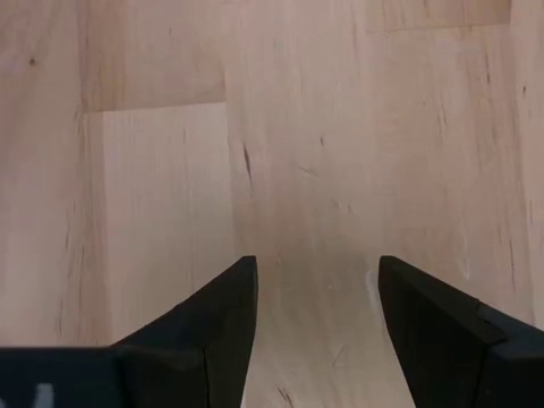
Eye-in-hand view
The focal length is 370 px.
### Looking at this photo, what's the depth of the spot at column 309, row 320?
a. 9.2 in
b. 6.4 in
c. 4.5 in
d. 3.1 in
c

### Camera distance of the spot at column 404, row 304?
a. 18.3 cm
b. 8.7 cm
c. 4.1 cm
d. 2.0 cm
b

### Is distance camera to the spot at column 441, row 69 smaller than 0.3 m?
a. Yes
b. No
a

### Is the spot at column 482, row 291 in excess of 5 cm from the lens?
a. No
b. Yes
b

